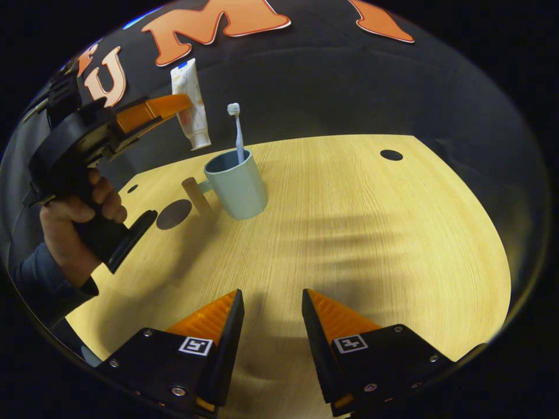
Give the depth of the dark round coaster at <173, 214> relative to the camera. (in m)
0.364
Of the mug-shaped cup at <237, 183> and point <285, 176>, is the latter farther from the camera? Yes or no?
Yes.
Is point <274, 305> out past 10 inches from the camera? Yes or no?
No.
